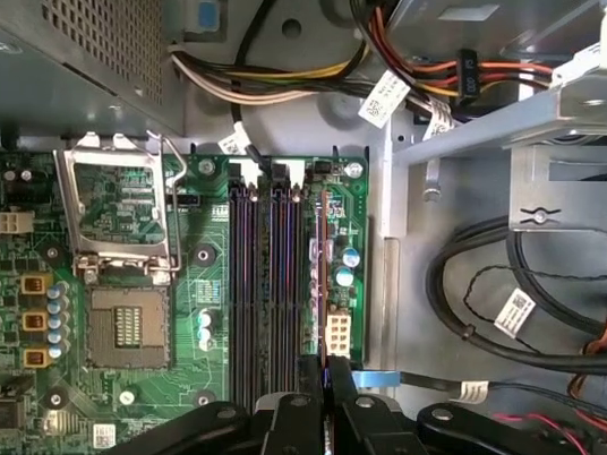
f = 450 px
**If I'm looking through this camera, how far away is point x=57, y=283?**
21.3 centimeters

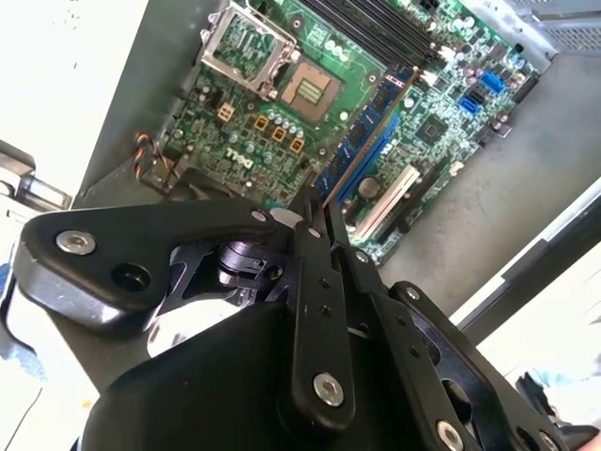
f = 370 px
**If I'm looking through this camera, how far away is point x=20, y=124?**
18.8 centimeters

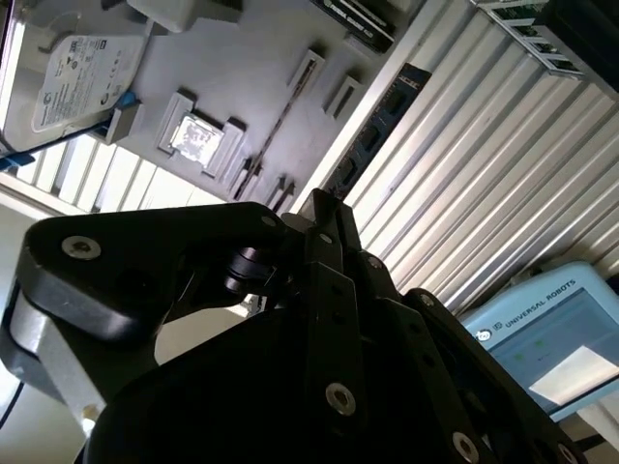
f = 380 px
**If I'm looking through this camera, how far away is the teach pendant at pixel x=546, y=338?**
40.9 centimeters

